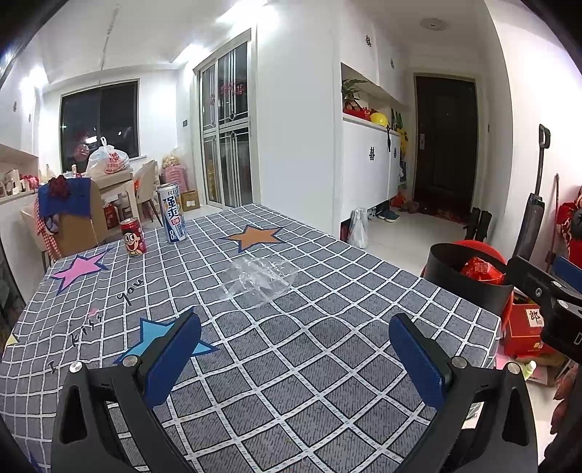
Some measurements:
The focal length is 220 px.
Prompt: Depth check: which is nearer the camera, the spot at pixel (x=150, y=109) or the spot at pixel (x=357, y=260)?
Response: the spot at pixel (x=357, y=260)

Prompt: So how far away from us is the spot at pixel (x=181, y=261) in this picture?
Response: 16.4 in

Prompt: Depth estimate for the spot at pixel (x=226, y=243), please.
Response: 19.3 in

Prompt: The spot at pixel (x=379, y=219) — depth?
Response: 92.4 in

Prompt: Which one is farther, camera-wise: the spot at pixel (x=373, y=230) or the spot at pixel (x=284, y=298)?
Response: the spot at pixel (x=373, y=230)

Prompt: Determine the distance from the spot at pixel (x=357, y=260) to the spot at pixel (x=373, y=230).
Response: 69.7 in

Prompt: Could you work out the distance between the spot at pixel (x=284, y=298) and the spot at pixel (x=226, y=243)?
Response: 9.5 in

